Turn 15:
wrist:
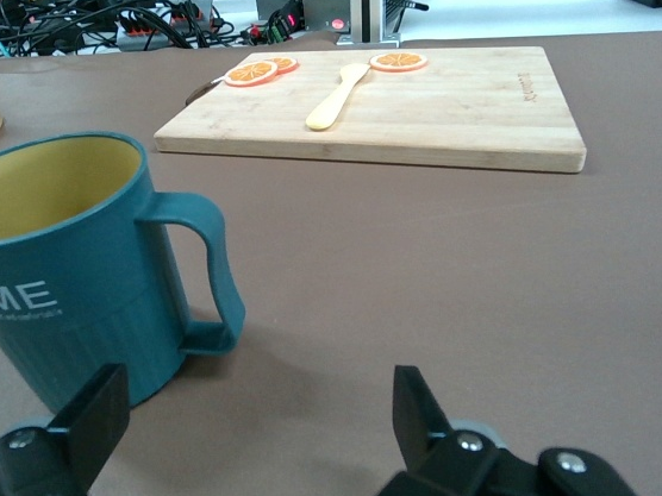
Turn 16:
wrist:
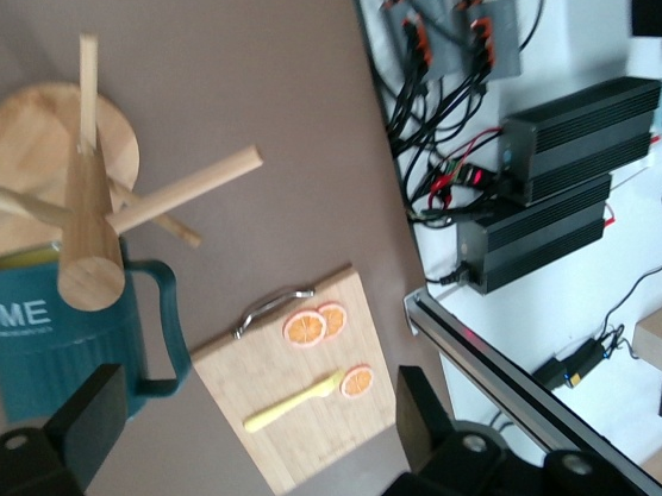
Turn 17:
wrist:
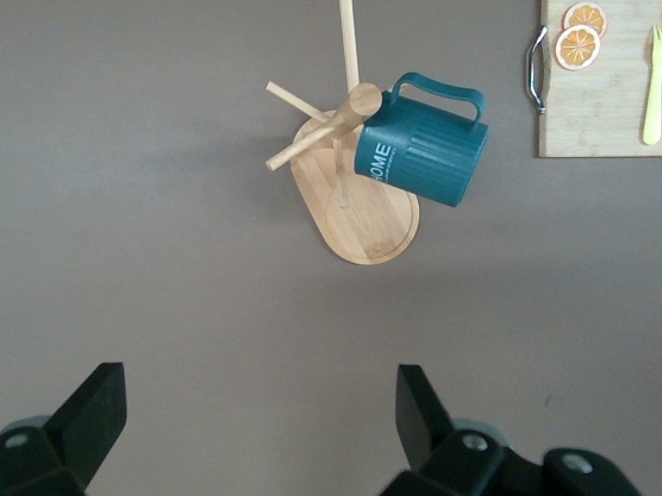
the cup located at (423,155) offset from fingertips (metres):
right by 0.12, then up by 0.09, then forward by 0.21
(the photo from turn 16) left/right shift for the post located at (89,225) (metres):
left by 0.07
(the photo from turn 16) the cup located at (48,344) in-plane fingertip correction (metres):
left by 0.10, then up by 0.00
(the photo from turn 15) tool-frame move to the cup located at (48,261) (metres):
left by 0.07, then up by 0.05, then back by 0.01
